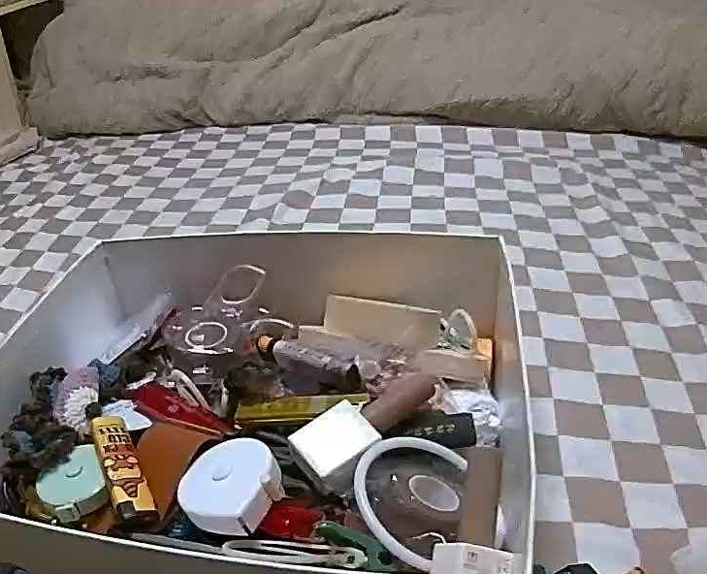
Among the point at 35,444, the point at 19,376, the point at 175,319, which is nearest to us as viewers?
the point at 35,444

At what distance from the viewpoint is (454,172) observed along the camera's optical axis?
0.773 meters

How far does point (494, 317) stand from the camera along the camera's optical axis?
0.413 meters

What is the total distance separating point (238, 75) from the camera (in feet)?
3.212

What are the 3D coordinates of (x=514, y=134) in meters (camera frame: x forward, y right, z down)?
(0.885, 0.248, -0.241)

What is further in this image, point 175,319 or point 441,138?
point 441,138

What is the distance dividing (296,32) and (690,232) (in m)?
0.715

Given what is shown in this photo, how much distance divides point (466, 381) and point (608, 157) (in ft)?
2.016

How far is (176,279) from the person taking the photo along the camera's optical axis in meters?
0.443

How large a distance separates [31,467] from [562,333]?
0.413 metres

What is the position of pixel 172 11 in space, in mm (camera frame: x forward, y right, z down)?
(968, -308, -512)

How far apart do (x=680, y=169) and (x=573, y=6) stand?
0.354 metres

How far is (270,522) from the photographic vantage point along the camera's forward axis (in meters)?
0.253

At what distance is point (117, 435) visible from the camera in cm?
29.9

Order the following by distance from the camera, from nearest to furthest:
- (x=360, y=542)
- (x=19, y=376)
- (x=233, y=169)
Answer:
(x=360, y=542) → (x=19, y=376) → (x=233, y=169)

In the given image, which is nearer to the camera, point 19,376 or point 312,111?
point 19,376

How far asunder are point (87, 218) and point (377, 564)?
64.0 centimetres

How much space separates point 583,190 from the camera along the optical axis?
28.40 inches

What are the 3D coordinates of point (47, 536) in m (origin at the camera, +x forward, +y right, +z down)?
(0.207, -0.126, 0.100)

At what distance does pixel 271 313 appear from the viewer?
43.7 cm

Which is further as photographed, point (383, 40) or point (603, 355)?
point (383, 40)

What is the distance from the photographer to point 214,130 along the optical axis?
3.253 ft

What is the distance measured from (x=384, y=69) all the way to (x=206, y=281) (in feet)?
2.124
